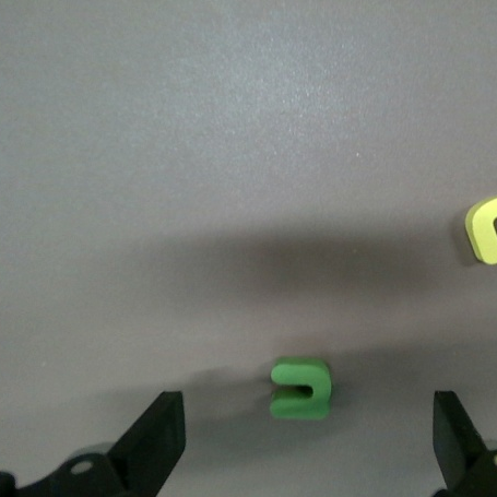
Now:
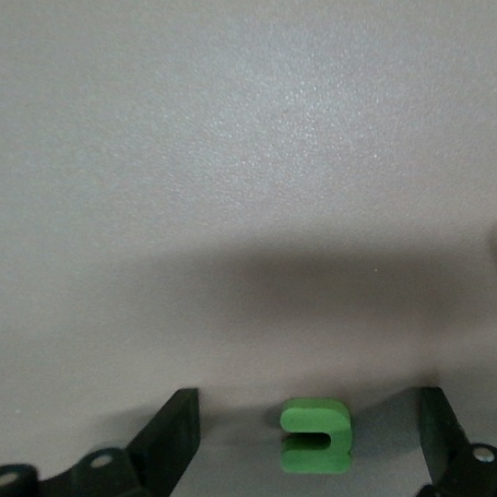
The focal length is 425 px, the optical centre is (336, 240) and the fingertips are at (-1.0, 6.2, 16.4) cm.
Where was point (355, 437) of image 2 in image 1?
[334, 389]
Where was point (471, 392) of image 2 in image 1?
[432, 355]
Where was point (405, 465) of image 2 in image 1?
[375, 415]
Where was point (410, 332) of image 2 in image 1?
[383, 305]
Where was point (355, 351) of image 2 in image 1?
[336, 319]
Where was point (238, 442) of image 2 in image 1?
[233, 392]
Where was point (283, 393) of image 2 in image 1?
[273, 352]
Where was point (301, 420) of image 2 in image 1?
[289, 375]
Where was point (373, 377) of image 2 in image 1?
[350, 340]
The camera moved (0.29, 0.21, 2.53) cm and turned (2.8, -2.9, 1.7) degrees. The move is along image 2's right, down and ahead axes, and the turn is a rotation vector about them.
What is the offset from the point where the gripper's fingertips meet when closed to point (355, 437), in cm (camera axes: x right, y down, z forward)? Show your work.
In image 1: (334, 389)
Lens distortion: small
Without the rotation = (334, 389) rotated by (-2.8, 2.9, -1.7) degrees = (361, 413)
Disparity in y = 413 − 437 = -24 px
Pixels from centre = 413 − 240 = 173 px
Depth = (focal length × move down − pixels from centre × move ahead) / disparity = (425 × 0.21 − 173 × 2.53) / (-24) = (89.25 − 437.69) / (-24) = -348.44 / (-24) = 14.5 cm
Right of the camera = (x − centre x) × depth / focal length = (355 − 336) × 14.5 / 425 = 0.6 cm
Down from the camera = (y − centre y) × depth / focal length = (437 − 240) × 14.5 / 425 = 6.7 cm
From the fingertips = (right, down, depth) − fingertips = (0.6, 6.7, 14.5) − (-1.0, 6.2, 16.4) = (1.6, 0.5, -1.9) cm
Between the fingers? yes
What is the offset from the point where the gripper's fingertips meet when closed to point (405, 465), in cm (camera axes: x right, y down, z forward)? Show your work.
In image 1: (375, 415)
Lens distortion: small
Without the rotation = (375, 415) rotated by (-2.8, 2.9, -1.7) degrees = (404, 439)
Disparity in y = 439 − 465 = -26 px
Pixels from centre = 439 − 240 = 199 px
Depth = (focal length × move down − pixels from centre × move ahead) / disparity = (425 × 0.21 − 199 × 2.53) / (-26) = (89.25 − 503.47) / (-26) = -414.22 / (-26) = 15.9 cm
Right of the camera = (x − centre x) × depth / focal length = (405 − 336) × 15.9 / 425 = 2.6 cm
Down from the camera = (y − centre y) × depth / focal length = (465 − 240) × 15.9 / 425 = 8.4 cm
From the fingertips = (right, down, depth) − fingertips = (2.6, 8.4, 15.9) − (-1.0, 6.2, 16.4) = (3.6, 2.2, -0.5) cm
Between the fingers? no
